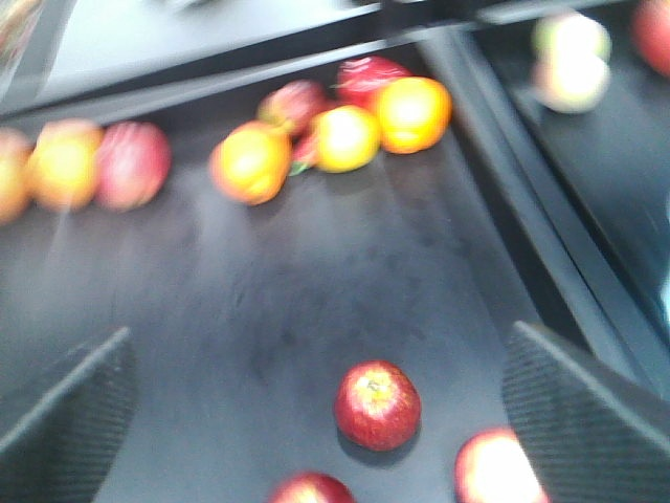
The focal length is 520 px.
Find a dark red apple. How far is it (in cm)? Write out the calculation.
Pixel: (378, 402)
Opposite edges: (377, 361), (377, 450)
Size in pixels = 450 − 361 = 89 px
Physical size ≈ 7.3 cm
Depth = focal length × physical size / size in pixels = 520 × 7.3 / 89 = 42.7 cm
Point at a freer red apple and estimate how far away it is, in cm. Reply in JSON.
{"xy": [308, 486], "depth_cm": 39.4}
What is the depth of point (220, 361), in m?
0.561
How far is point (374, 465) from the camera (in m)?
0.462
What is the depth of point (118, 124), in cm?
78.2
